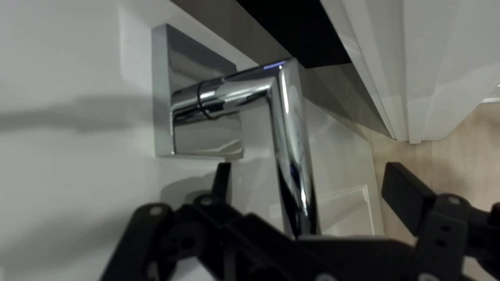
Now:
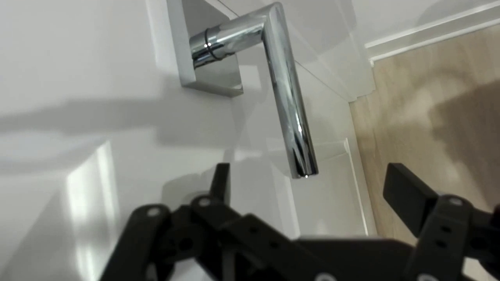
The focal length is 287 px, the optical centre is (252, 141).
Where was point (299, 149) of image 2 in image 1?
moved
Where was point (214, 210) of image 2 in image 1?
on the gripper
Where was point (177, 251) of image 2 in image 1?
on the gripper
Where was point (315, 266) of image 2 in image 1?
on the gripper
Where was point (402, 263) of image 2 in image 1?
on the gripper
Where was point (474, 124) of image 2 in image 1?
out of view
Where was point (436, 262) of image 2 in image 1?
on the gripper
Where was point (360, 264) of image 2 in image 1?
on the gripper
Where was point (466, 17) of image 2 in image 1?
out of view
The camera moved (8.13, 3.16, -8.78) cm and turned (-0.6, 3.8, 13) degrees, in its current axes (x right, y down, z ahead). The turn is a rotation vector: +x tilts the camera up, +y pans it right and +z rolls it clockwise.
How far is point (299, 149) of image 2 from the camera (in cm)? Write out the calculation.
Match in image 1: it moved, so can't triangulate
Estimated depth ≈ 18.3 cm
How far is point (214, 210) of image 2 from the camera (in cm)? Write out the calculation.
Match in image 1: it moves with the camera, so can't triangulate
Estimated depth ≈ 11.0 cm
